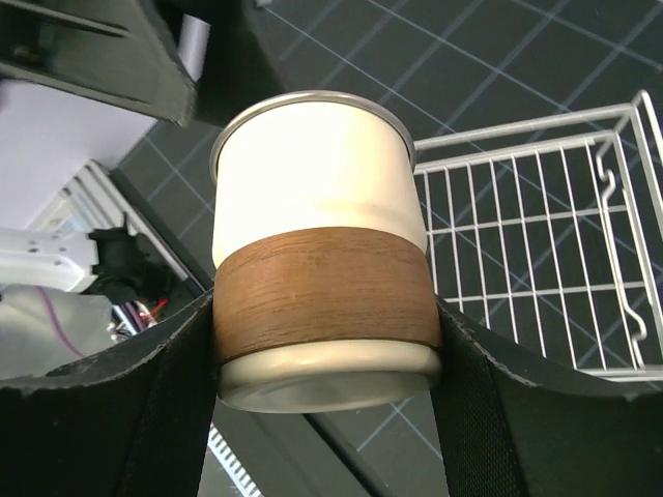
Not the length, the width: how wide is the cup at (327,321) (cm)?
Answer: About 7 centimeters, judging by the image.
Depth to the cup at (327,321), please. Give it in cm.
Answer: It's roughly 10 centimeters from the lens.
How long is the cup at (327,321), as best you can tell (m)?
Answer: Looks like 0.10 meters.
